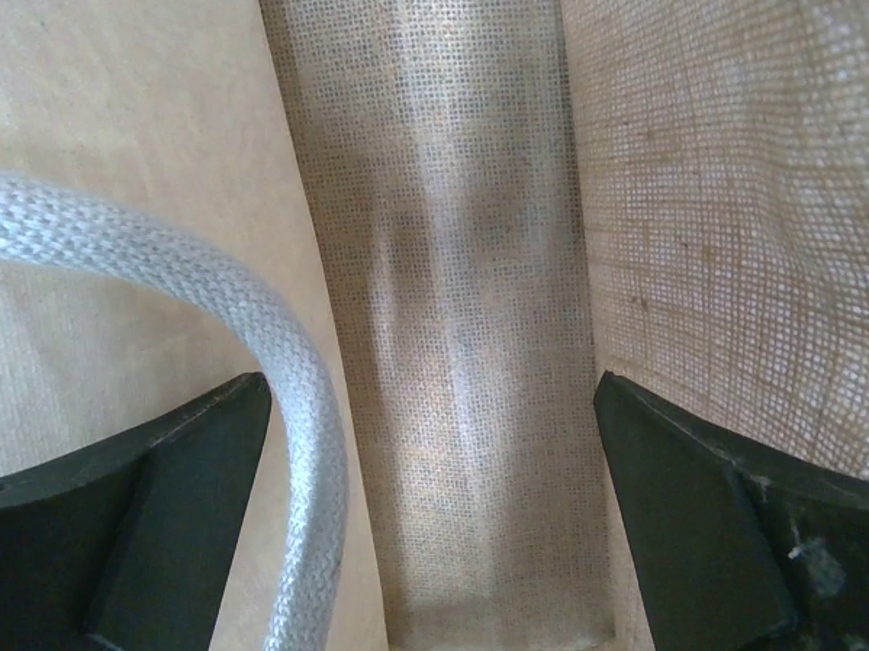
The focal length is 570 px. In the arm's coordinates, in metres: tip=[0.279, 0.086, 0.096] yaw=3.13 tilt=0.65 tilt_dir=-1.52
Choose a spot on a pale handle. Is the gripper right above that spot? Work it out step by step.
Pale handle: pixel (200, 276)
Going straight down, the gripper lands at: (444, 315)
Error right in the image ≈ -0.046 m
Error up in the image ≈ 0.032 m
Image right, in the arm's axes = (cos(yaw), sin(yaw)) = (cos(3.13), sin(3.13)) = (-1.000, 0.012)
Image up, in the arm's axes = (-sin(yaw), cos(yaw)) = (-0.012, -1.000)
Move = error right × image right + error up × image up = -0.046 × (-1.000, 0.012) + 0.032 × (-0.012, -1.000) = (0.046, -0.033) m
New position = tip + move = (0.279, 0.086) + (0.046, -0.033) = (0.325, 0.053) m
Length of the move = √(0.046² + (-0.033)²) = 0.057 m
Lined up (within 0.02 m)? 0.057 ≥ 0.02, so no
